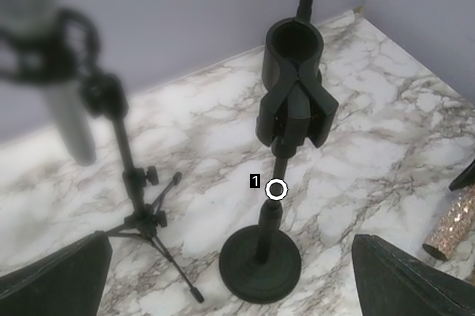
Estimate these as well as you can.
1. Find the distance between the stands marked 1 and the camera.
around 41.0 cm
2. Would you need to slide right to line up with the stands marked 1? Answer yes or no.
yes
